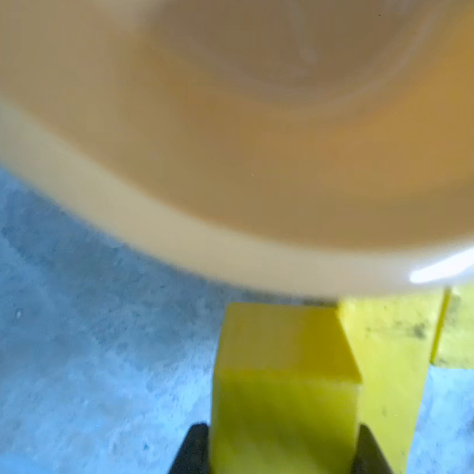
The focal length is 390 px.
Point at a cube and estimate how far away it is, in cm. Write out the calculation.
Pixel: (286, 392)
Edges: (212, 402), (357, 407)
Size in pixels = sqrt((357 - 212)^2 + (407 - 402)^2) = 145 px
True size ≈ 2.8 cm
Depth = focal length * true size / size in pixels = 390 * 2.8 / 145 = 7.5 cm
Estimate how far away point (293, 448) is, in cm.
7.7
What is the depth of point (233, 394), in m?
0.074
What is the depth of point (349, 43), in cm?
9.4
